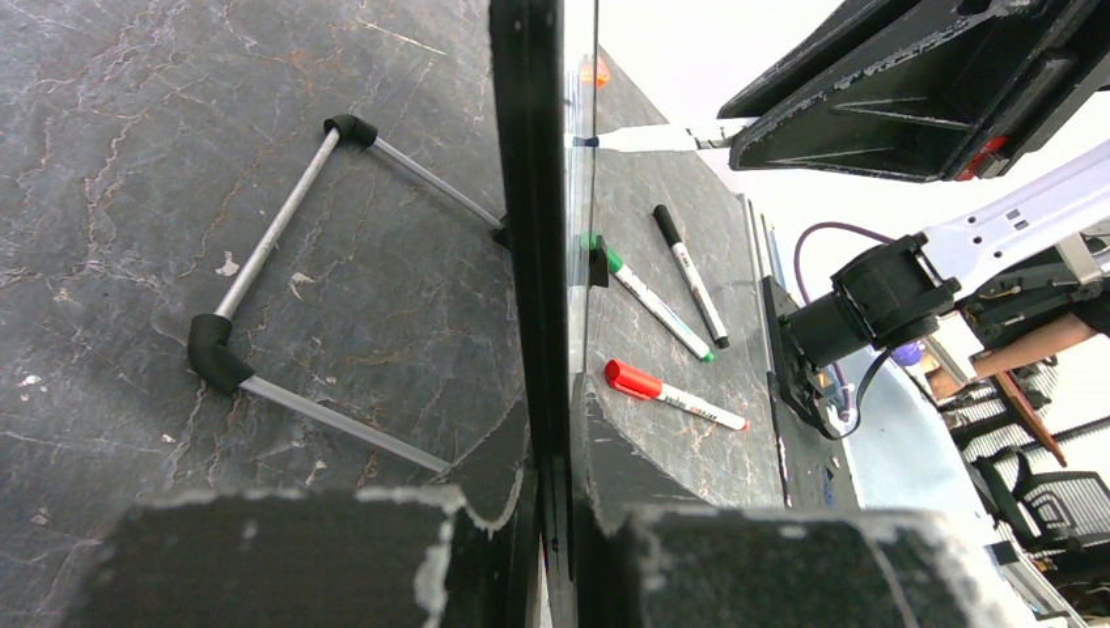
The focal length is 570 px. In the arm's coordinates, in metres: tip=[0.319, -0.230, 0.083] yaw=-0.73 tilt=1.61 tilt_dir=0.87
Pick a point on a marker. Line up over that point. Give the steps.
Marker: pixel (660, 212)
Where the gripper would land: (406, 492)
Gap right in the picture ≈ 0.191 m
Gap up in the picture ≈ 0.321 m
Picture right, in the arm's axes = (cos(yaw), sin(yaw)) = (cos(-0.73), sin(-0.73)) = (0.745, -0.667)
Picture up, in the arm's axes = (-sin(yaw), cos(yaw)) = (0.667, 0.745)
Move = gap right × picture right + gap up × picture up = 0.191 × (0.745, -0.667) + 0.321 × (0.667, 0.745) = (0.356, 0.112) m
New position = tip + move = (0.319, -0.230) + (0.356, 0.112) = (0.675, -0.118) m
Distance to move = √(0.356² + 0.112²) = 0.373 m
Lined up already (within 0.02 m)? 0.373 ≥ 0.02, so no
